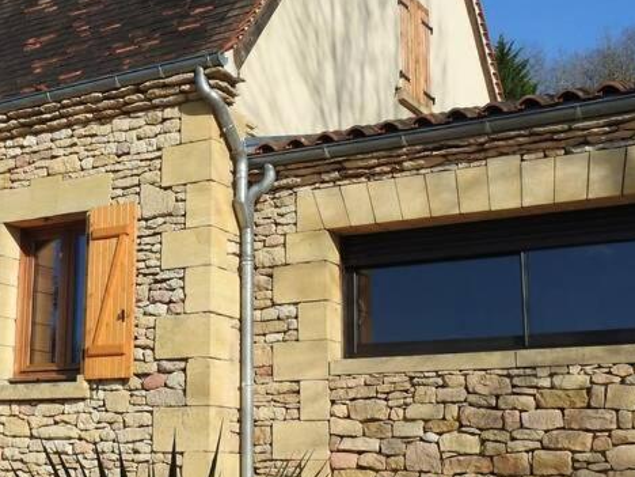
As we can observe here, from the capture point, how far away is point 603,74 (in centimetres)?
2990

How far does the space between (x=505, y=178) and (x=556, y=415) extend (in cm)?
158

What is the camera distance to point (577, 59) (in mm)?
31581

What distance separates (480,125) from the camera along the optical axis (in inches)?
297

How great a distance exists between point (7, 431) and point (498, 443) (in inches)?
145

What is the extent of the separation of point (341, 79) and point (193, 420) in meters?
3.92

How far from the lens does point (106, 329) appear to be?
7976mm

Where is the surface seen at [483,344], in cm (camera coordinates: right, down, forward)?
(111, 71, 754)

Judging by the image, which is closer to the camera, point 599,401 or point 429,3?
point 599,401

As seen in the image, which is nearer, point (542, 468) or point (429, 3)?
point (542, 468)

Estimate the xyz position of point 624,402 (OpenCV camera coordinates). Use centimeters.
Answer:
(186, 100, 694)

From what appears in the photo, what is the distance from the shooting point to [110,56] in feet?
28.2

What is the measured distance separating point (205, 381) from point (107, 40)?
3094 millimetres

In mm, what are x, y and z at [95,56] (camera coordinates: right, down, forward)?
(-1795, -1477, 8738)

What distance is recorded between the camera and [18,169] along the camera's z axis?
879 centimetres

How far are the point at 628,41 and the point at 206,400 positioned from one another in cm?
2626

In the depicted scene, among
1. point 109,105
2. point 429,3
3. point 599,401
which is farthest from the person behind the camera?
point 429,3

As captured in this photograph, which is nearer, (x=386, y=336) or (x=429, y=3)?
(x=386, y=336)

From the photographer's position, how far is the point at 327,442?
7.69 m

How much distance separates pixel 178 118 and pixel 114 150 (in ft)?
2.02

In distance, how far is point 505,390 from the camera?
7.27m

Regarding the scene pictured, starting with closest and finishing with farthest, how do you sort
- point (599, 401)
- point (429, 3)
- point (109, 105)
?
point (599, 401)
point (109, 105)
point (429, 3)

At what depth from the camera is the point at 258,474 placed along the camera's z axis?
784 cm
